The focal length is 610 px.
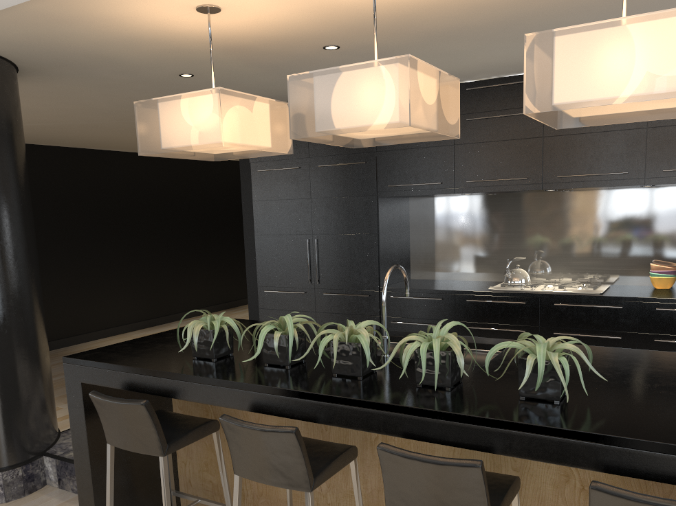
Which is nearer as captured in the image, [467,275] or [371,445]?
[371,445]

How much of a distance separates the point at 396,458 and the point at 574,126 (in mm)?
1521

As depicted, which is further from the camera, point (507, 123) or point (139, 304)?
point (139, 304)

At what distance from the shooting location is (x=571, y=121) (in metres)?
2.52

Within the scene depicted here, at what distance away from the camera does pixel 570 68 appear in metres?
2.00

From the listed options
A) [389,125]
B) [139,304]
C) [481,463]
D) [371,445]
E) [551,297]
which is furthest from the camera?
[139,304]

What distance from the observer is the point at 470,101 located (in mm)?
5027

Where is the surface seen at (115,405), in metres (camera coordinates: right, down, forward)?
(-0.99, 0.68, 2.65)

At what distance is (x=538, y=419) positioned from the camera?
1873 mm

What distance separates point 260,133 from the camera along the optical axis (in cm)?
298

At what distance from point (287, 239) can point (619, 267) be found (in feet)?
9.97

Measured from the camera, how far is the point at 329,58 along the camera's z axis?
4127 millimetres

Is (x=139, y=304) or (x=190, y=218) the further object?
(x=190, y=218)

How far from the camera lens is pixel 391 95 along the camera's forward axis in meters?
2.33

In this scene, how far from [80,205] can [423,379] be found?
7589 mm

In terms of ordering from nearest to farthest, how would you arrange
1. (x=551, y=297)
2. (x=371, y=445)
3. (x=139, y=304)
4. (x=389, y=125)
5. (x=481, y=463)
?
1. (x=481, y=463)
2. (x=389, y=125)
3. (x=371, y=445)
4. (x=551, y=297)
5. (x=139, y=304)

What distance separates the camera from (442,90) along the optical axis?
2568 millimetres

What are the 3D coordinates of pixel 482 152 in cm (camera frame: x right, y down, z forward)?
(117, -81, 500)

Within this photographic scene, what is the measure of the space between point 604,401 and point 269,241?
14.7ft

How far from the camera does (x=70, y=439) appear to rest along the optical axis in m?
4.18

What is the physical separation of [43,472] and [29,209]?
174 centimetres

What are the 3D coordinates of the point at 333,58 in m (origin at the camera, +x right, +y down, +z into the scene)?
(-0.03, -1.28, 4.15)

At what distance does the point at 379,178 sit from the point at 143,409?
11.2 feet
